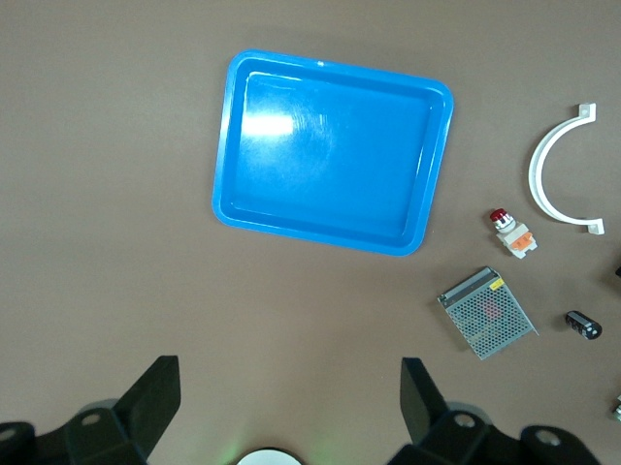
Query: Of two statements, 'the capacitor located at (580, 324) is left of the centre' and 'the capacitor is right of the centre', which is true, the second or the first?
Result: the second
Query: Which way should a virtual pan shift the view, right or left, so that the capacitor drifts toward the centre?
Result: right
